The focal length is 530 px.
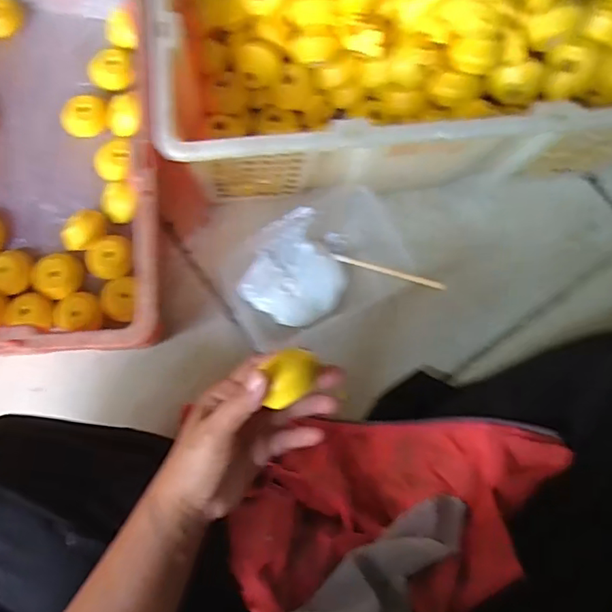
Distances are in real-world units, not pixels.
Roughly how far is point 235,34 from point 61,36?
23.5 cm

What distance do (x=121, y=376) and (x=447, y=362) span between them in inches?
13.67

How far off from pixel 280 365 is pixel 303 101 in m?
0.367

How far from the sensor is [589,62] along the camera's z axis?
0.570m

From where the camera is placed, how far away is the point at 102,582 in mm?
329

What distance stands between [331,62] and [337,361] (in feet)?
0.990

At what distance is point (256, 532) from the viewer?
16.19 inches

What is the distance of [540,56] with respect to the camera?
0.577 meters

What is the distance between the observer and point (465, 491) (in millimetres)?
463

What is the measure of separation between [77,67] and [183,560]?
57.3 centimetres

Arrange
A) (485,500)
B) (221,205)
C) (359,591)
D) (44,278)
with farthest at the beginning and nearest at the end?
(221,205)
(44,278)
(485,500)
(359,591)

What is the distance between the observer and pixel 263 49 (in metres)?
0.556

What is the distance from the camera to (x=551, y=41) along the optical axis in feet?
1.864

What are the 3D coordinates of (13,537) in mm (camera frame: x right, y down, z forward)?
(-202, 161, 326)

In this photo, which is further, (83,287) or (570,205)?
(570,205)

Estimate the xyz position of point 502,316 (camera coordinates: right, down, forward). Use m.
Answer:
(0.194, 0.015, 0.611)

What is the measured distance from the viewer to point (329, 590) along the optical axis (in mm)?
407

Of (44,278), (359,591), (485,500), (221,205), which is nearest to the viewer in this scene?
(359,591)

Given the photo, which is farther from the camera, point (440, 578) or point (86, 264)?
point (86, 264)

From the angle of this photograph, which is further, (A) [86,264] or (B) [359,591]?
(A) [86,264]

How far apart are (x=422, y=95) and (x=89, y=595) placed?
535 mm

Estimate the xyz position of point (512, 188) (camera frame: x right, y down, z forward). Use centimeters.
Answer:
(21.2, -12.3, 64.7)

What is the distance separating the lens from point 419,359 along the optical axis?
0.590 meters
